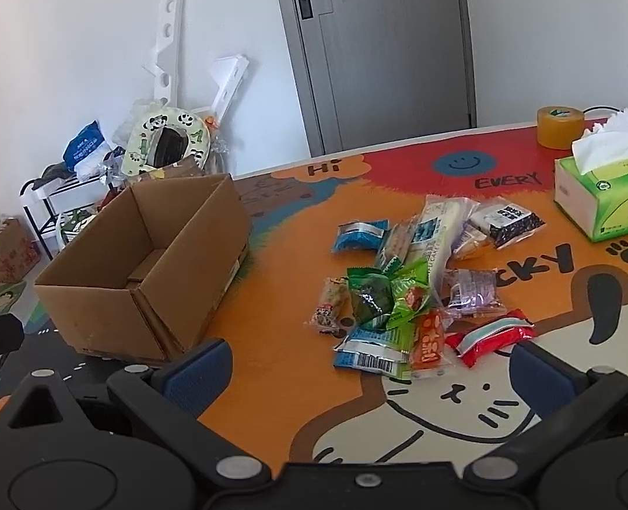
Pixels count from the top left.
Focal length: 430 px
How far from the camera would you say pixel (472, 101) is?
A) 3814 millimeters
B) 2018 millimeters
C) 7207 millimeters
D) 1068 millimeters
B)

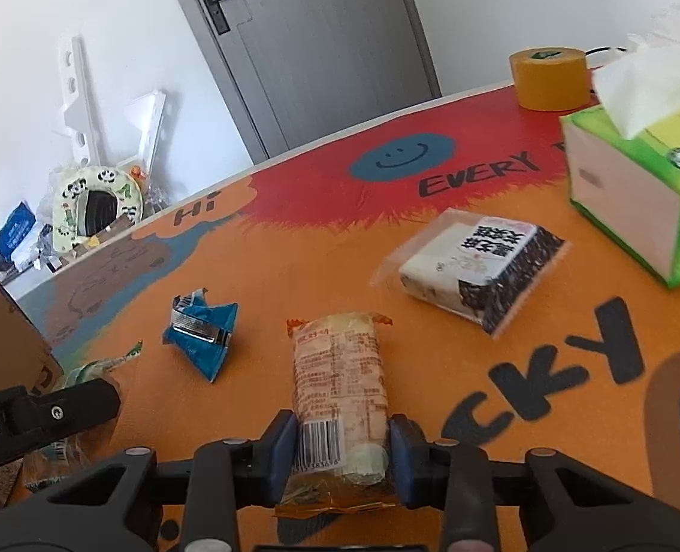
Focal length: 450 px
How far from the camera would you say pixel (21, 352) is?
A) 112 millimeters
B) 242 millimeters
B)

